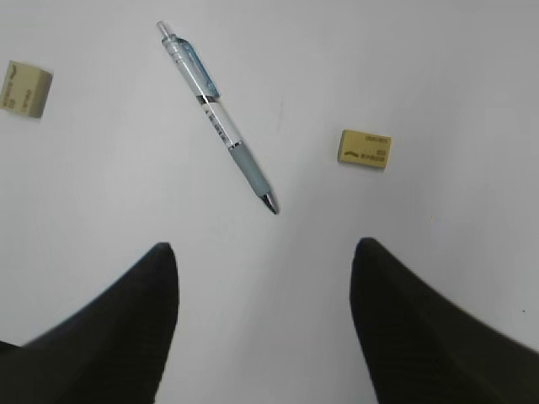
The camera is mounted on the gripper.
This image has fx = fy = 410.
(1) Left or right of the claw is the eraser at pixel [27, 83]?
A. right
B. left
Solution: B.
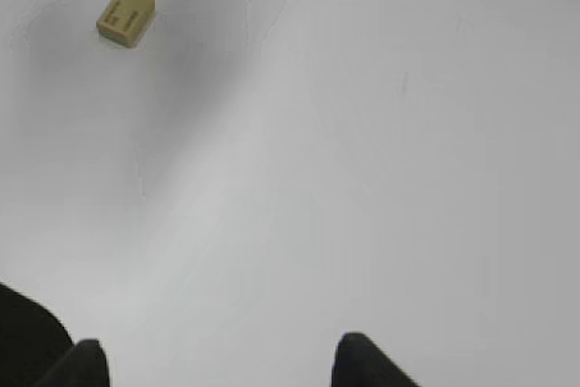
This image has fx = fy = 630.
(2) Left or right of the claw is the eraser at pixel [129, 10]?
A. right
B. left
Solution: B.
